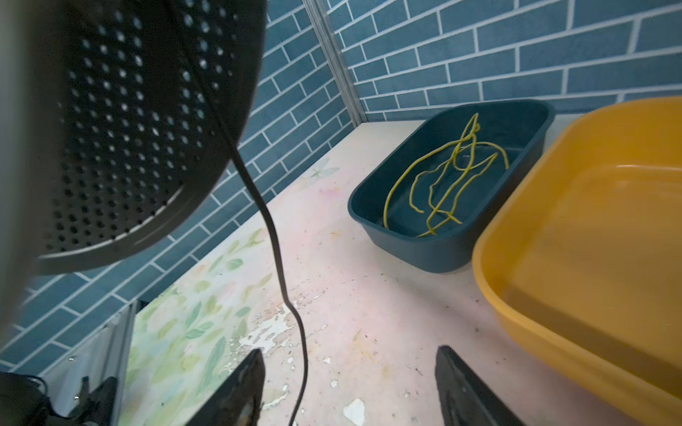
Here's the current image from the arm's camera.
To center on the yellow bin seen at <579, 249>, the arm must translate right.
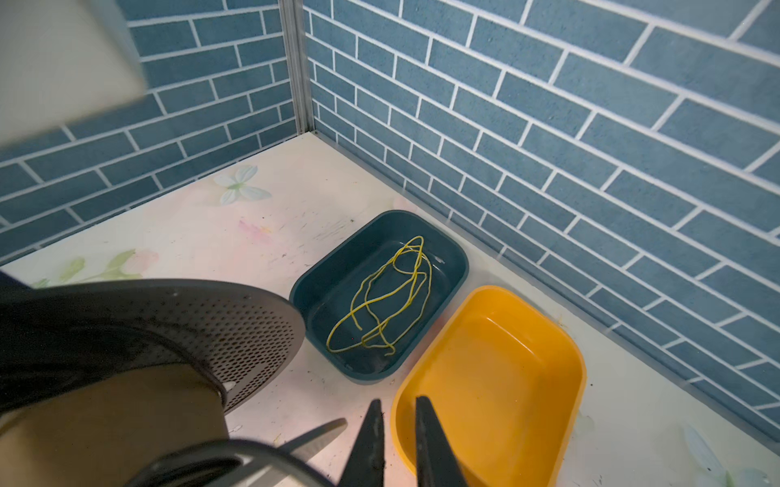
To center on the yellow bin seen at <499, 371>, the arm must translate right.
